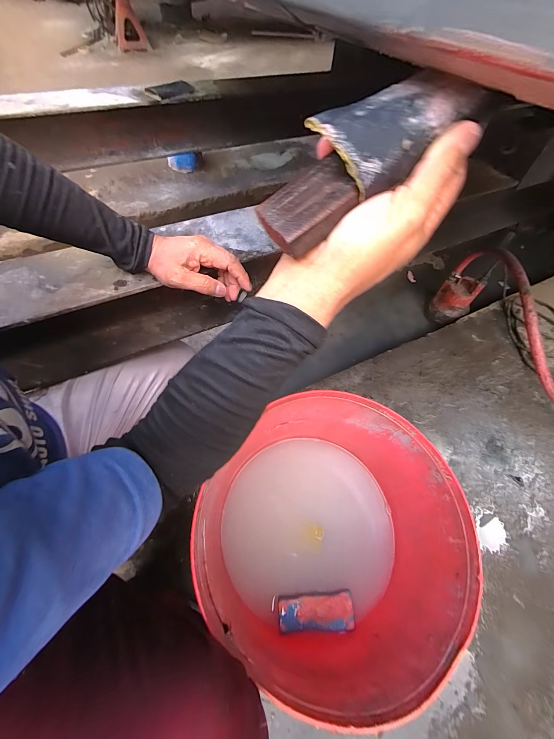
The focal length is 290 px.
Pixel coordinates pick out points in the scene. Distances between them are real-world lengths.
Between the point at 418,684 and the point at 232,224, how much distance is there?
0.607m

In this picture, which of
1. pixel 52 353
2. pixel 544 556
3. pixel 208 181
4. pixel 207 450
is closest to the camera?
pixel 207 450

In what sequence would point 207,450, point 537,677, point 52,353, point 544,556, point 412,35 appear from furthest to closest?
point 544,556 → point 537,677 → point 52,353 → point 207,450 → point 412,35

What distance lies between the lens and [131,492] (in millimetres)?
203

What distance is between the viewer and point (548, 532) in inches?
25.90

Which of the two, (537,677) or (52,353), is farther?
(537,677)

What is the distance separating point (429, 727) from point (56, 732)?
613 millimetres

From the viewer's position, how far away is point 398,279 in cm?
119.1

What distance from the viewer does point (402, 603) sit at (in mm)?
365

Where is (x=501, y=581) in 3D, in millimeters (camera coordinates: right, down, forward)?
(471, 443, 600)

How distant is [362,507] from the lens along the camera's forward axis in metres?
0.552

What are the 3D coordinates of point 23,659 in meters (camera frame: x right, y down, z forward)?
(-0.134, 0.153, 0.151)

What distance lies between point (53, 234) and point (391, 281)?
1137 mm

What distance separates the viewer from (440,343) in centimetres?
91.4

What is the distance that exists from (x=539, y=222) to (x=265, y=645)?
2099 millimetres

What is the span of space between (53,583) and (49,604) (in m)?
0.010

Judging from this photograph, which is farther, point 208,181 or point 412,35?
point 208,181

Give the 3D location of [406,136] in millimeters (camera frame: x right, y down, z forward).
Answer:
(73, -130, 160)

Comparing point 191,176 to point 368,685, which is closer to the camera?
point 368,685

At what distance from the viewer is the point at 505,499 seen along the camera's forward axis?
688mm

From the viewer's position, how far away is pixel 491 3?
11.2 cm

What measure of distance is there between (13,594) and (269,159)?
1.886 m

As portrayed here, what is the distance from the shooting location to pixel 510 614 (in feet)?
1.885
